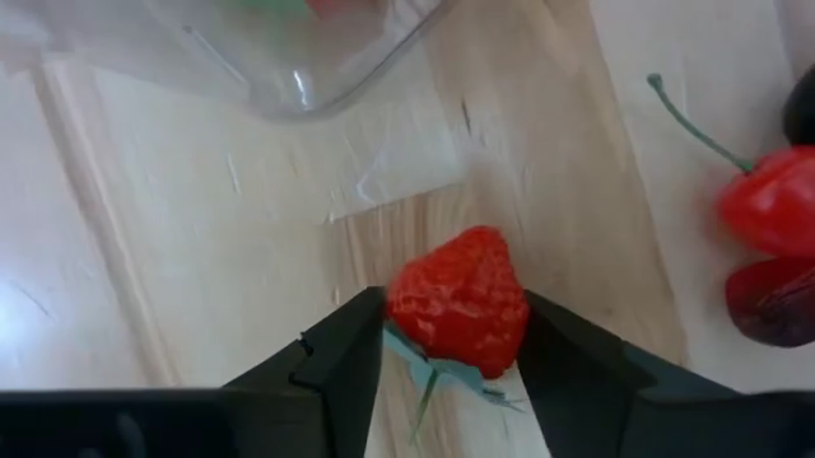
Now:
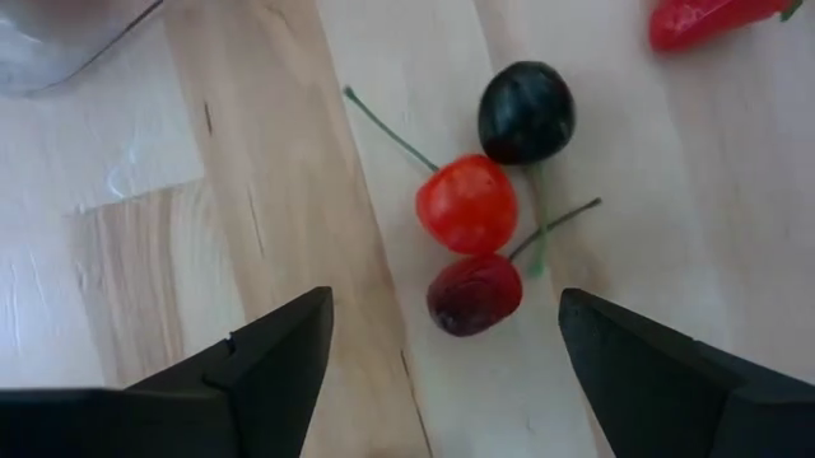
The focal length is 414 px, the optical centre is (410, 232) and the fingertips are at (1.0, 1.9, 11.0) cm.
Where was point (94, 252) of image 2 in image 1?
[347, 264]
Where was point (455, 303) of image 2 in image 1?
[786, 309]
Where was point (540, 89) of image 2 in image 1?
out of view
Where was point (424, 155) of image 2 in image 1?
[725, 149]
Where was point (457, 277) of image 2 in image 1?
[789, 282]
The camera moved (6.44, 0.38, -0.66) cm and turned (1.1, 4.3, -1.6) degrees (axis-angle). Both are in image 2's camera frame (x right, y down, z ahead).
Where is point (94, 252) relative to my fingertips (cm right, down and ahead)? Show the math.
Same point in image 1: (347, 264)
Lens distortion: small
Corrected for the turn = (347, 264) rotated by (-1.1, -4.3, 1.6) degrees = (314, 270)
Parallax in x = 314 − 94 = 220 px
Pixels from centre = 314 − 410 = -96 px
Depth = (focal length × move right − pixels from centre × move ahead) ÷ parallax = (414 × 6.44 − (-96) × (-0.66)) ÷ 220 = (2666.16 − 63.36) ÷ 220 = 2602.8 ÷ 220 = 11.8 cm
Right of the camera = (x − centre x) × depth ÷ focal length = (94 − 410) × 11.8 ÷ 414 = -9.0 cm
Down from the camera = (y − centre y) × depth ÷ focal length = (252 − 232) × 11.8 ÷ 414 = 0.6 cm
Offset = (right, down, depth) − fingertips = (-9.0, 0.6, 11.8) − (1.0, 1.9, 11.0) = (-10.0, -1.3, 0.8) cm
Is that point where the fingertips would close? no
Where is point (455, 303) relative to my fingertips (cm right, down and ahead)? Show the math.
Same point in image 1: (786, 309)
Lens distortion: small
Corrected for the turn = (786, 309) rotated by (-1.1, -4.3, 1.6) degrees = (732, 322)
Parallax in x = 732 − 455 = 277 px
Pixels from centre = 732 − 410 = 322 px
Depth = (focal length × move right − pixels from centre × move ahead) ÷ parallax = (414 × 6.44 − 322 × (-0.66)) ÷ 277 = (2666.16 − (-212.52)) ÷ 277 = 2878.68 ÷ 277 = 10.4 cm
Right of the camera = (x − centre x) × depth ÷ focal length = (455 − 410) × 10.4 ÷ 414 = 1.1 cm
Down from the camera = (y − centre y) × depth ÷ focal length = (303 − 232) × 10.4 ÷ 414 = 1.8 cm
Offset = (right, down, depth) − fingertips = (1.1, 1.8, 10.4) − (1.0, 1.9, 11.0) = (0.1, -0.1, -0.6) cm
Is that point where the fingertips would close? yes
